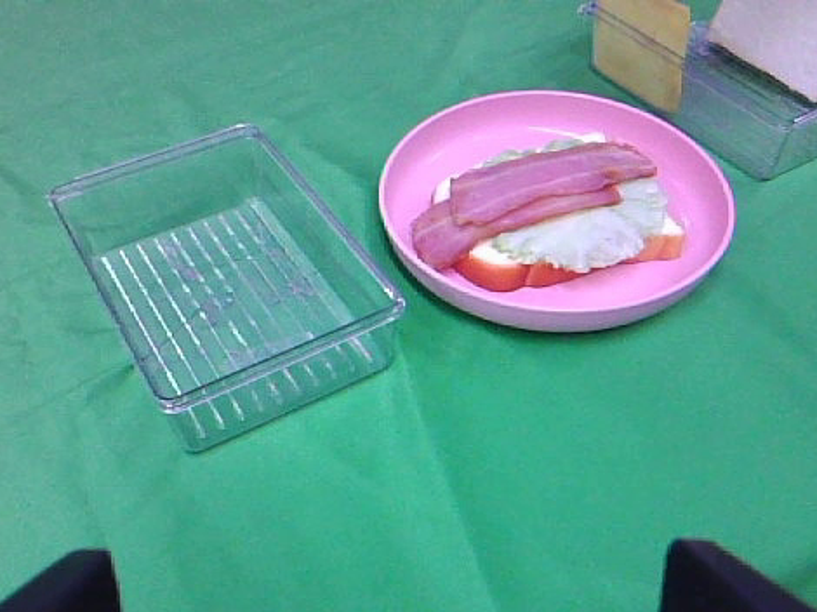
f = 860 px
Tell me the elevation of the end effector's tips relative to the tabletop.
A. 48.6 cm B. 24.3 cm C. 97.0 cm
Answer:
B
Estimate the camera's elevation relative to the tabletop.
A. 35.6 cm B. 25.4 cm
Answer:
A
